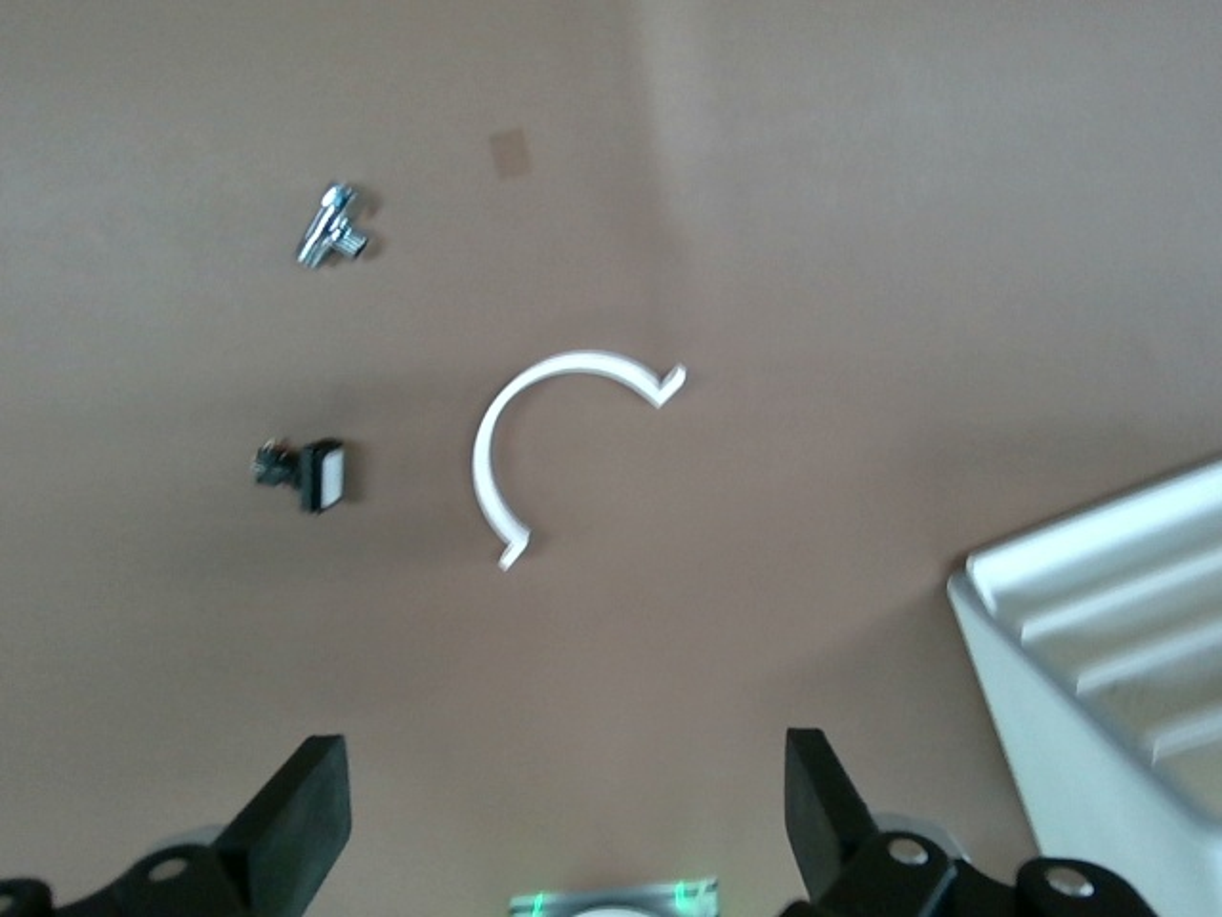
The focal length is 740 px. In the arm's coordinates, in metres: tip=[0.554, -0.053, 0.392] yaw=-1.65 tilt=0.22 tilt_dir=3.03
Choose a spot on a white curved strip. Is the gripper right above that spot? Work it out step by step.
White curved strip: pixel (617, 367)
Where the gripper would land: (605, 387)
Error right in the image: about 0.010 m
Error up in the image: about 0.016 m
Image right, in the arm's axes = (cos(yaw), sin(yaw)) = (cos(-1.65), sin(-1.65)) = (-0.079, -0.997)
Image up, in the arm's axes = (-sin(yaw), cos(yaw)) = (0.997, -0.079)
Move = error right * image right + error up * image up = 0.010 * (-0.079, -0.997) + 0.016 * (0.997, -0.079) = (0.015, -0.011) m
Target = tip + move = (0.554, -0.053) + (0.015, -0.011) = (0.569, -0.064) m
Length of the move = sqrt(0.015^2 + (-0.011)^2) = 0.019 m
Lined up (within 0.02 m)? 0.019 < 0.02, so yes
